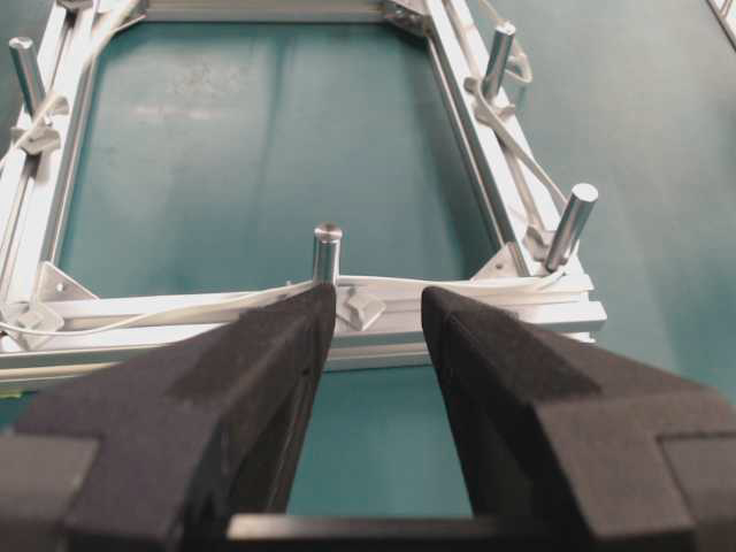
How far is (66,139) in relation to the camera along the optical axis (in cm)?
42.7

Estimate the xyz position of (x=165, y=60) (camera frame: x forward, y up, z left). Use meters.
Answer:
(0.533, 0.154, 0.139)

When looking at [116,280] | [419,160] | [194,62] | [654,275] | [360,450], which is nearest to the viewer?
[360,450]

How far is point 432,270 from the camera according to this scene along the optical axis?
412 millimetres

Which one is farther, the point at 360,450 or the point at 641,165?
the point at 641,165

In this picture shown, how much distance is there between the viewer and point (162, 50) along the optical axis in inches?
21.35

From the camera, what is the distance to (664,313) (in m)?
0.404

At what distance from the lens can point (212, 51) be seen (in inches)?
21.51

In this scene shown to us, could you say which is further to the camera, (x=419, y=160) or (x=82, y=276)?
(x=419, y=160)

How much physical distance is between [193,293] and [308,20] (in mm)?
296

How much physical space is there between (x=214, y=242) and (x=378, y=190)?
0.108m

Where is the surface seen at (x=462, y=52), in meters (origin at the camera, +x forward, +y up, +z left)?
(0.538, 0.161, -0.078)

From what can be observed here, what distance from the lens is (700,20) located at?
0.643 metres

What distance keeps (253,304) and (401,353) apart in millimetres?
77

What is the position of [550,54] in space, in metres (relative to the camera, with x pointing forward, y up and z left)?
(0.581, 0.173, -0.154)

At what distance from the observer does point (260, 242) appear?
416 millimetres

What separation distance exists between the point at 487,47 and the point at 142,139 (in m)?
0.278

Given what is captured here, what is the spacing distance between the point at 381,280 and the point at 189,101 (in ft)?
0.732

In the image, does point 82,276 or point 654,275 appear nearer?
point 82,276

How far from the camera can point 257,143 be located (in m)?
0.476

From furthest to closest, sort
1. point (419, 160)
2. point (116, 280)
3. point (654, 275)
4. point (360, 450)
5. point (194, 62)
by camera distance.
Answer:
point (194, 62) > point (419, 160) > point (654, 275) > point (116, 280) > point (360, 450)

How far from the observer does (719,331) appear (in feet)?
1.306

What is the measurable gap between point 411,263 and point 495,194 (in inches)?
2.64
